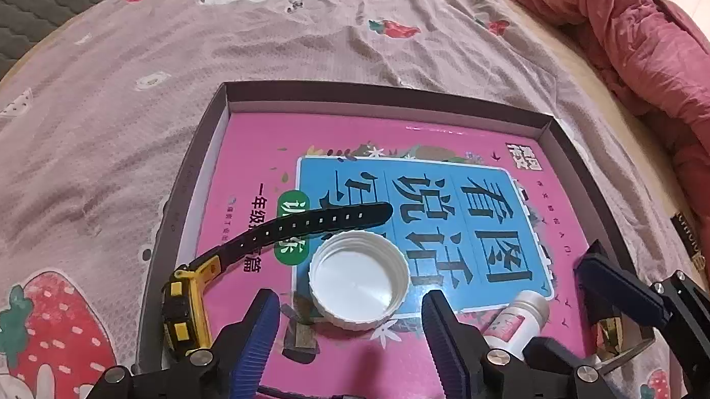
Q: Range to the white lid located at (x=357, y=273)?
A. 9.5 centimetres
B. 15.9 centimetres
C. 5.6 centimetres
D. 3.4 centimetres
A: B
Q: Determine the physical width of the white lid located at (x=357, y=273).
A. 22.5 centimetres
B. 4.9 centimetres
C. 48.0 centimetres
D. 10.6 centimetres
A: B
